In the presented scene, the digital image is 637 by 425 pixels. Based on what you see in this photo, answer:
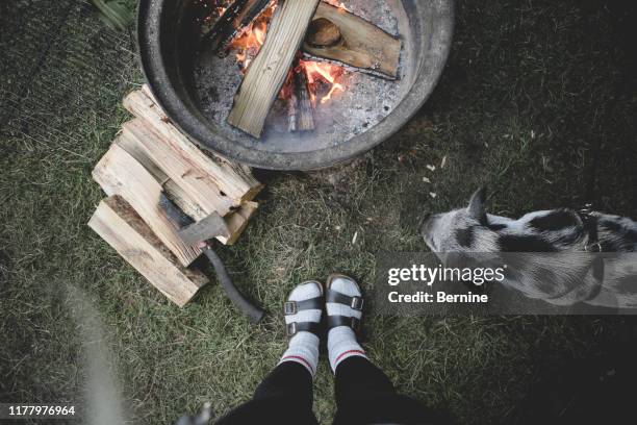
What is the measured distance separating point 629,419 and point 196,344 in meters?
2.72

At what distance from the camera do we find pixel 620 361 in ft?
9.20

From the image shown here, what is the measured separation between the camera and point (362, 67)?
7.61 feet

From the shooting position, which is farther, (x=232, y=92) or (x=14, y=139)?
(x=14, y=139)

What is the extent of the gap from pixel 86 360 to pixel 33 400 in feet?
1.47

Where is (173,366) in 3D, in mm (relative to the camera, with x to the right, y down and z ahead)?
(-943, 997, 2855)

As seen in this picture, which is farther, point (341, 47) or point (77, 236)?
point (77, 236)

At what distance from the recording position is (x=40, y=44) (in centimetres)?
279

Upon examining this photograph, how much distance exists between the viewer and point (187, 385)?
2.85 metres

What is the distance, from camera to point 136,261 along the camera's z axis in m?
2.71

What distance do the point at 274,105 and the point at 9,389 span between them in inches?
101

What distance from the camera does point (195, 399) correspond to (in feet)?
9.30

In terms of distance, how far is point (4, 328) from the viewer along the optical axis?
2.94 meters

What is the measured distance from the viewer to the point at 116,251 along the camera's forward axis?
288cm

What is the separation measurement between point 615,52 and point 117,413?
3964mm

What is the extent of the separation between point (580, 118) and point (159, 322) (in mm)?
3009

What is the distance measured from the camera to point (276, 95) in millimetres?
2188

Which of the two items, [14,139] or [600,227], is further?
[14,139]

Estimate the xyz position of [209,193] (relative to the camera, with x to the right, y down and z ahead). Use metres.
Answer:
(-0.62, -0.11, 2.49)

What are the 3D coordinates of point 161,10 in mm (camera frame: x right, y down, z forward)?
(-677, -870, 1899)

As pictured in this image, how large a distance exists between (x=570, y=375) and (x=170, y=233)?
8.73 feet
